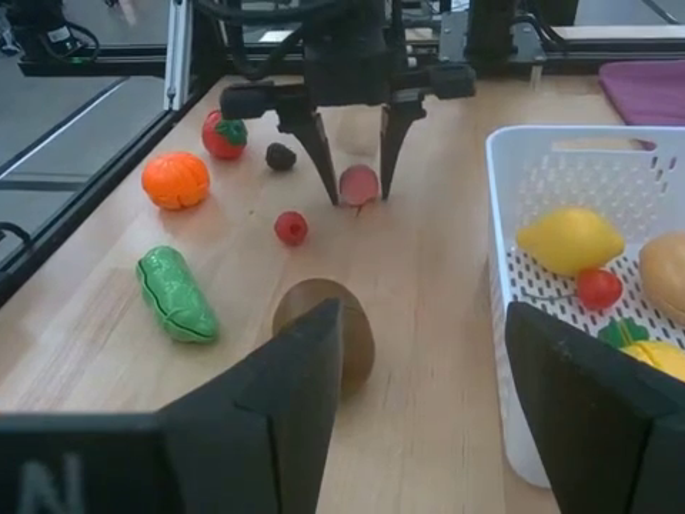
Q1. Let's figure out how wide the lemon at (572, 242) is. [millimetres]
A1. 47 mm

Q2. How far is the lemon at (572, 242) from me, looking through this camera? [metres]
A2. 0.285 m

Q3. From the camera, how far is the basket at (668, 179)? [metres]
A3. 0.292 m

